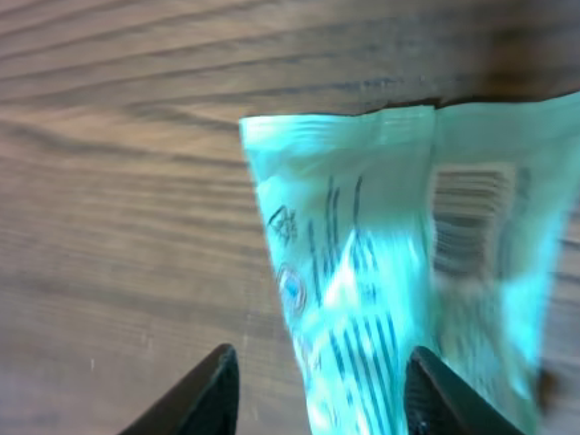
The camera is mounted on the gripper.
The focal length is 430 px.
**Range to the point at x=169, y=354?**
From the viewpoint of this photo, the point at x=169, y=354 is 18.3 cm away.

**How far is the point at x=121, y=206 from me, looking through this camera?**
Measured from the camera, the point at x=121, y=206 is 15.8 cm away.

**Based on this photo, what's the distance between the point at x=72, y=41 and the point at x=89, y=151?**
The 3D distance between the point at x=72, y=41 and the point at x=89, y=151 comes to 3.6 cm.

